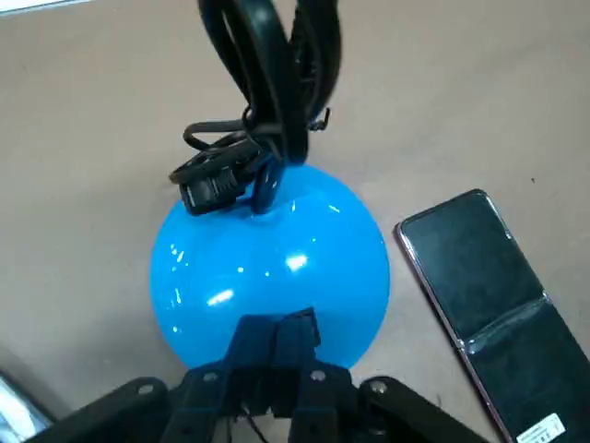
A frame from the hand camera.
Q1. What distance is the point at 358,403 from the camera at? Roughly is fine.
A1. 9 cm or so.

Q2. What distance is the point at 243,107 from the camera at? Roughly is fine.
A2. 24 cm or so.

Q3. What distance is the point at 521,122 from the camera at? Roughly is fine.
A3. 28 cm or so.

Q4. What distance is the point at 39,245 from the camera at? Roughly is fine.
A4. 20 cm or so.

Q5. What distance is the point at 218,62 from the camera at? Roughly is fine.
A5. 25 cm or so.

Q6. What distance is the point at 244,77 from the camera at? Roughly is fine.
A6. 10 cm or so.

